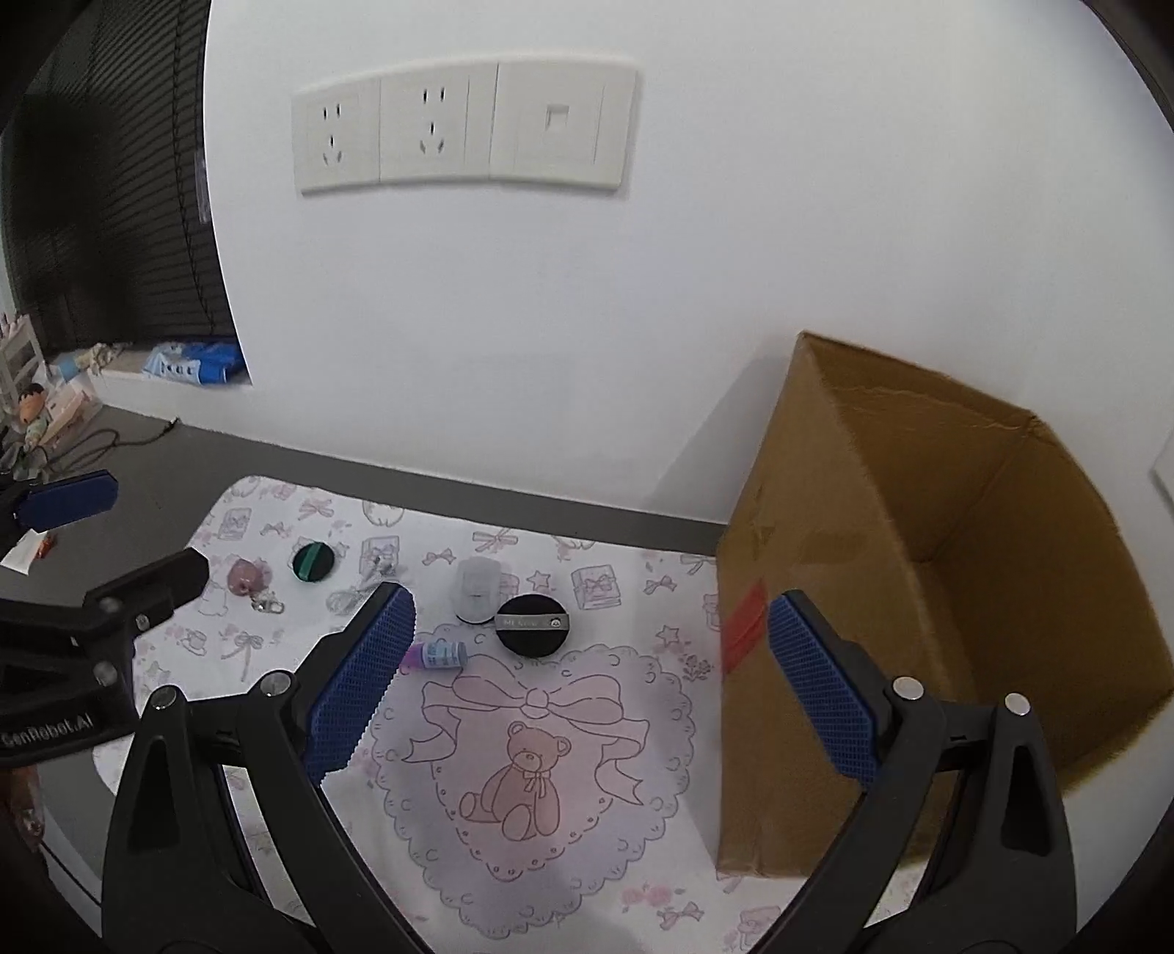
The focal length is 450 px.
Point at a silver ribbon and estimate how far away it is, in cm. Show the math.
Position in the image: (530, 624)
Edges: (494, 622), (569, 622)
Size in the image = 569 - 494 = 75 px
Real size ≈ 5.6 cm
Depth = focal length * real size / size in the image = 450 * 5.6 / 75 = 33.6 cm
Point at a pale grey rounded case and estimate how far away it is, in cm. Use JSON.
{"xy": [478, 588], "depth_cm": 34.1}
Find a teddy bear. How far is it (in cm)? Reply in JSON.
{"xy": [531, 783], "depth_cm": 24.5}
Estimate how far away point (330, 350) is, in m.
0.360
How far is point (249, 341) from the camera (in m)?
0.360
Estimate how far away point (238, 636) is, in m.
0.281
